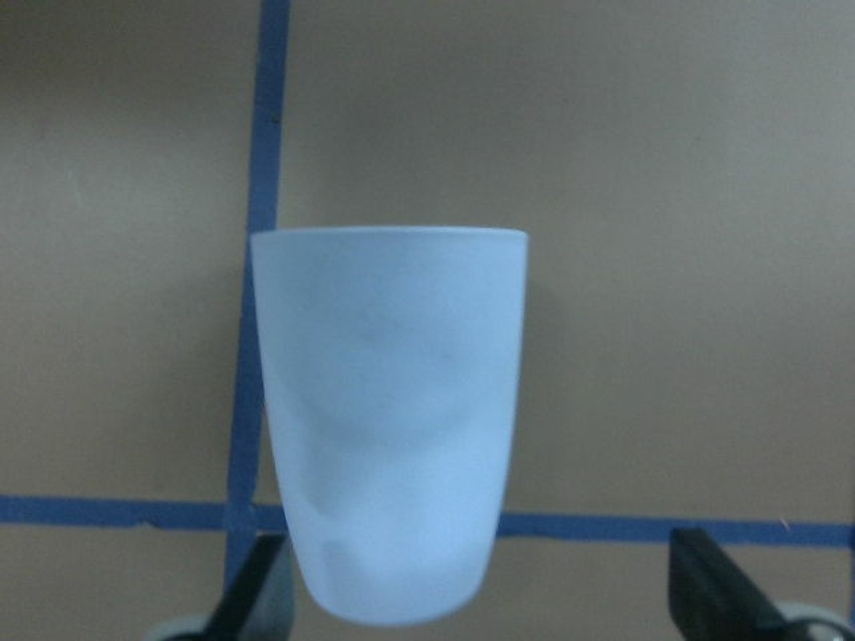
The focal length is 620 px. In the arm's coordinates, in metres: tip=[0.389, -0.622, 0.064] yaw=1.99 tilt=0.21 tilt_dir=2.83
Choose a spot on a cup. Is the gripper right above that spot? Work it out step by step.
Cup: at (390, 326)
Where the gripper would land: (473, 541)
Error right in the image ~ -0.023 m
Error up in the image ~ 0.057 m
Image right, in the arm's axes = (cos(yaw), sin(yaw)) = (cos(1.99), sin(1.99)) = (-0.407, 0.913)
Image up, in the arm's axes = (-sin(yaw), cos(yaw)) = (-0.913, -0.407)
Move = error right * image right + error up * image up = -0.023 * (-0.407, 0.913) + 0.057 * (-0.913, -0.407) = (-0.043, -0.044) m
Goal = tip + move = (0.389, -0.622) + (-0.043, -0.044) = (0.346, -0.666) m
Distance to move = sqrt((-0.043)**2 + (-0.044)**2) = 0.062 m
Lined up (within 0.02 m)? 0.062 >= 0.02, so no
